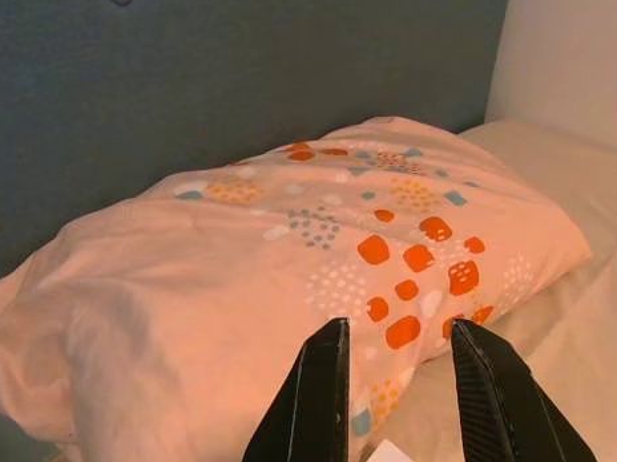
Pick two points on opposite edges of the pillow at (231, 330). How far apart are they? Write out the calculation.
Physical span ≈ 59.3 cm
Opposite edges: (66, 454), (478, 148)
Span in pixels = sqrt((478 - 66)^2 + (454 - 148)^2) = 513 px
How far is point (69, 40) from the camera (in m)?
0.47
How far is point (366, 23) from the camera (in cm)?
70.7
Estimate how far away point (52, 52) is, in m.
0.46
